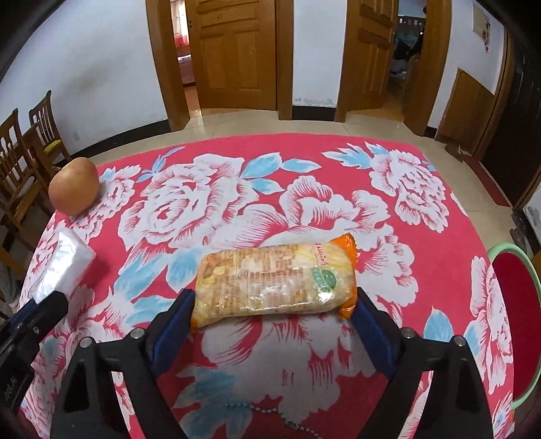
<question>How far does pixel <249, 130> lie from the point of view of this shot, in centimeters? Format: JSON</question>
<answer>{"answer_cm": 134.0}</answer>
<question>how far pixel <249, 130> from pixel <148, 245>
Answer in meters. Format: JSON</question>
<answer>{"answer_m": 1.416}</answer>
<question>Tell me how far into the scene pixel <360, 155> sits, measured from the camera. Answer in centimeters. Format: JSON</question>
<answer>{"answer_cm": 20.8}</answer>
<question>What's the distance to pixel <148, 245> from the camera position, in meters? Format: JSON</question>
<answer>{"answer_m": 0.141}</answer>
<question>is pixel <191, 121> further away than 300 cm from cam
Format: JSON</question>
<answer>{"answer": false}</answer>
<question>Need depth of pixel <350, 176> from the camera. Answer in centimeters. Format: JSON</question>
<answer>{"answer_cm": 18.4}</answer>
